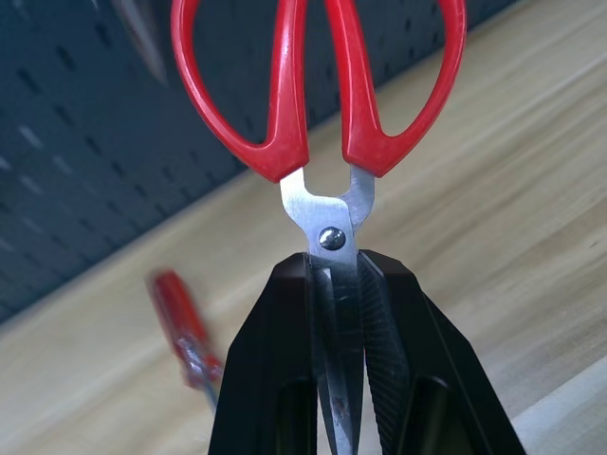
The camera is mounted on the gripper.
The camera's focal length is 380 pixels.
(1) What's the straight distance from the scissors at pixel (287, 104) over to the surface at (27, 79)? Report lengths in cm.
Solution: Somewhere around 19.9 cm.
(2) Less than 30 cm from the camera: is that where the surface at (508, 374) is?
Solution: yes
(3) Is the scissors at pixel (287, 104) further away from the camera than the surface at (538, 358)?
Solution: no
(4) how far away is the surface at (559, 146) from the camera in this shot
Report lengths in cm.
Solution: Depth: 23.1 cm.
